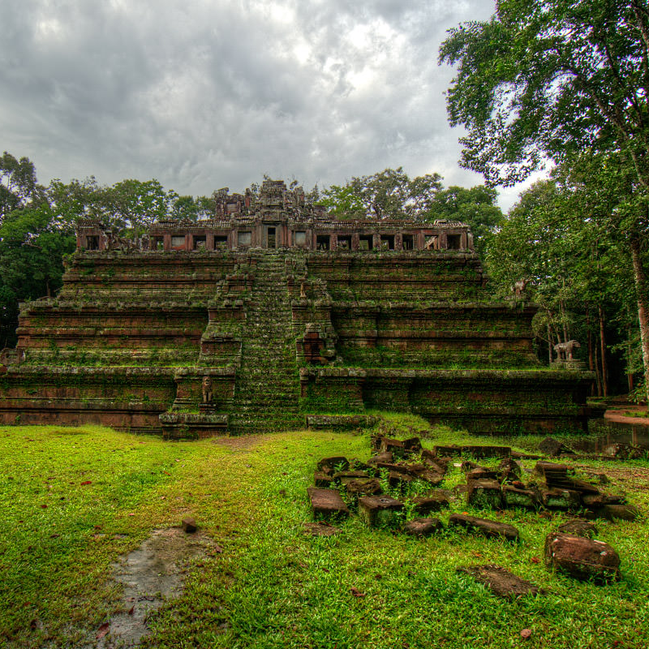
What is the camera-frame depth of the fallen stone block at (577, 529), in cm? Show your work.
Edge pixels: (559, 525), (597, 532)
Physical span across the view: about 36.1 cm
Apparent span = sqrt((597 - 559)^2 + (532 - 525)^2) = 39 px
Focal length: about 400 px
Distance = focal length * physical span / apparent span = 400 * 36.1 / 39 = 370.3 cm
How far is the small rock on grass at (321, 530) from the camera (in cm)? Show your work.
Edge pixels: (304, 528), (340, 531)
Physical span across the view: about 35.8 cm
Apparent span = sqrt((340 - 304)^2 + (531 - 528)^2) = 36 px
Distance = focal length * physical span / apparent span = 400 * 35.8 / 36 = 397.8 cm
